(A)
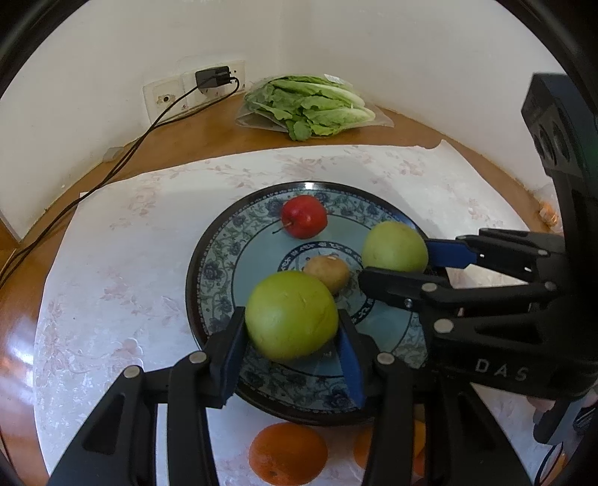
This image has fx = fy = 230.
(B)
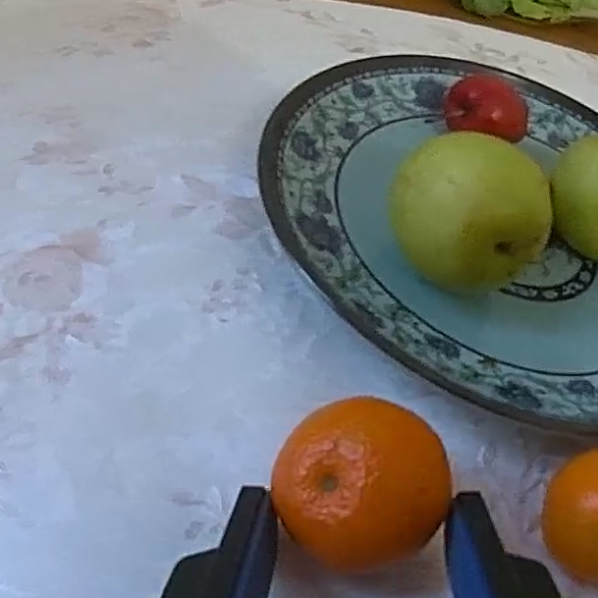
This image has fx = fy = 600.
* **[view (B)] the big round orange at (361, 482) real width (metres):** 0.034
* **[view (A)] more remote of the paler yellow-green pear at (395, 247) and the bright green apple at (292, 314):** paler yellow-green pear
